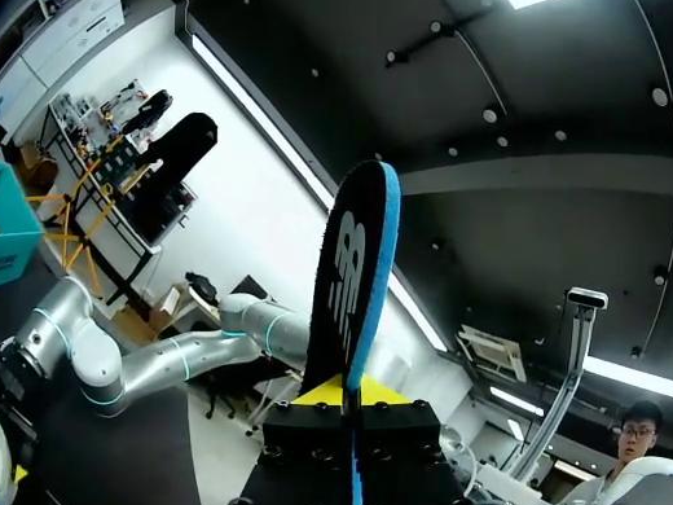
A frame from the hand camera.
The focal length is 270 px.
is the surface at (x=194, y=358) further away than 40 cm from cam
yes
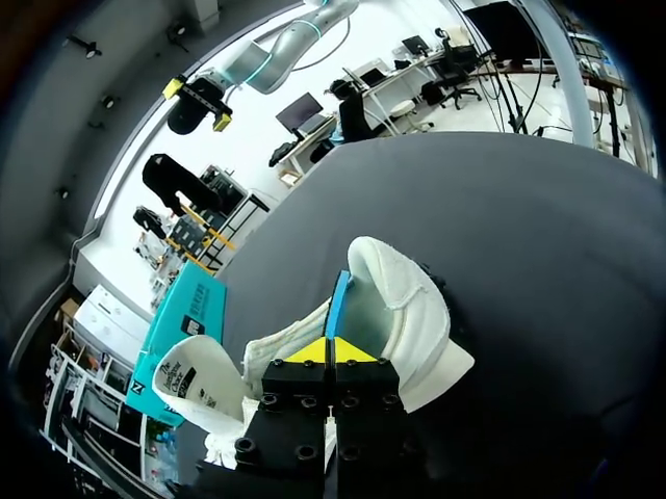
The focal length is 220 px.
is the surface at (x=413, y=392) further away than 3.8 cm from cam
yes
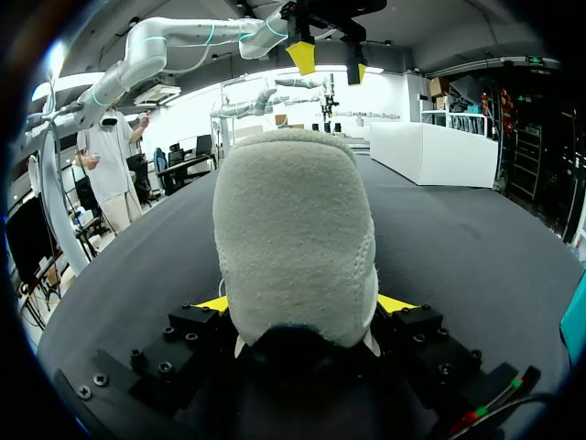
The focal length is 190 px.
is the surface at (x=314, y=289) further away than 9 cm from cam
no
